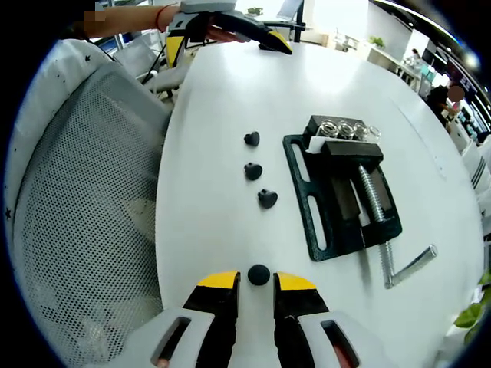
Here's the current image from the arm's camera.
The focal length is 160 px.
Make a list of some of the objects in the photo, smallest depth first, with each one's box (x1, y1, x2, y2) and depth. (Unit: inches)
black rubber knob: [248, 264, 270, 286], 4.9 in
metal ring: [339, 120, 354, 140], 5.6 in
metal ring: [354, 123, 369, 141], 5.6 in
metal ring: [316, 120, 339, 138], 5.6 in
black bench vise: [283, 129, 402, 261], 5.9 in
black rubber knob: [258, 189, 278, 209], 6.0 in
black rubber knob: [244, 163, 262, 181], 6.5 in
black rubber knob: [244, 131, 260, 146], 7.2 in

